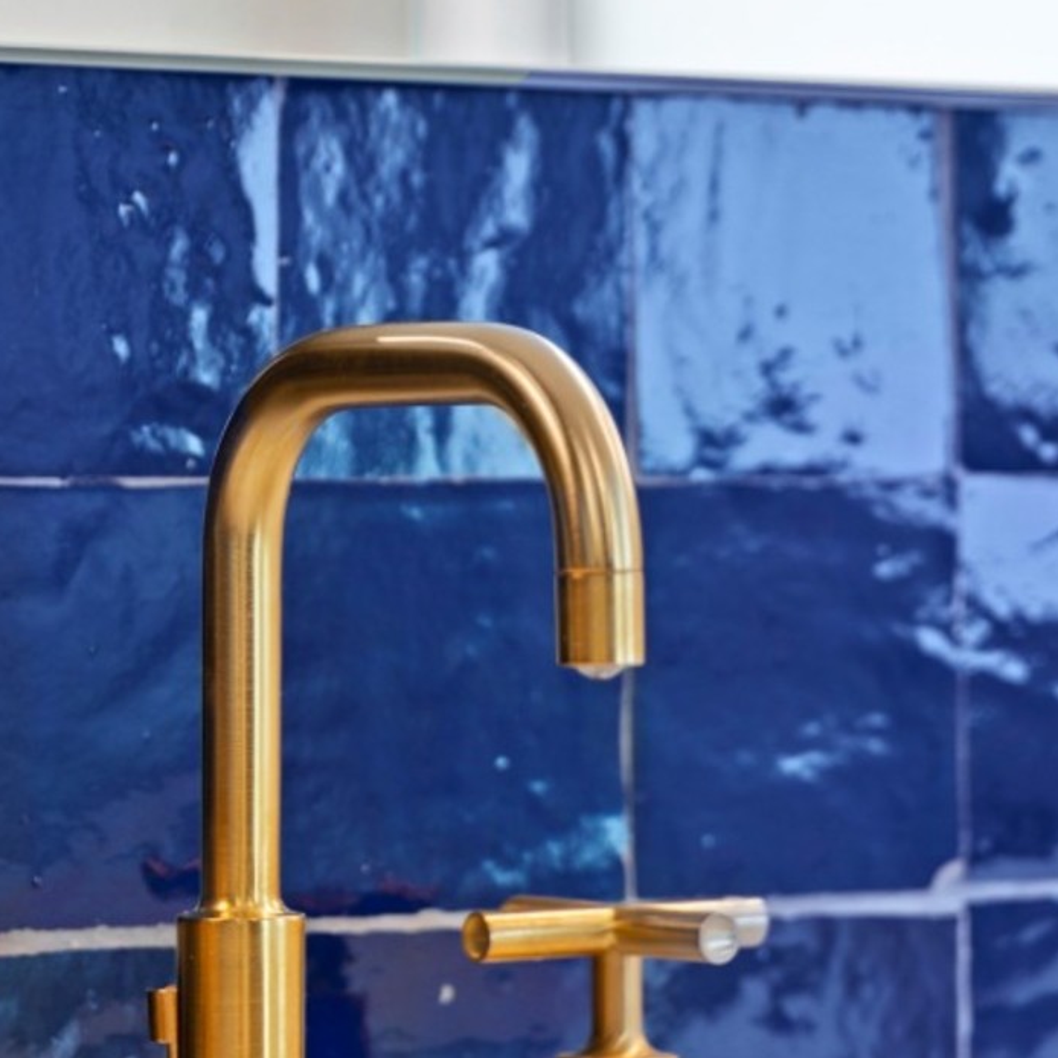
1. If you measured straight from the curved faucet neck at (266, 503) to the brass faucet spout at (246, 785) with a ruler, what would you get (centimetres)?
6.0 centimetres
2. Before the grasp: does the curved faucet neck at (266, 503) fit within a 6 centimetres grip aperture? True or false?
False
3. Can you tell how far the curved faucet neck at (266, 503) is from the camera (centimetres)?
113.7 centimetres
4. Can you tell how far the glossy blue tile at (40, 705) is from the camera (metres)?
1.197 metres
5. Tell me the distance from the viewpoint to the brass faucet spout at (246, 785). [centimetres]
113.3 centimetres
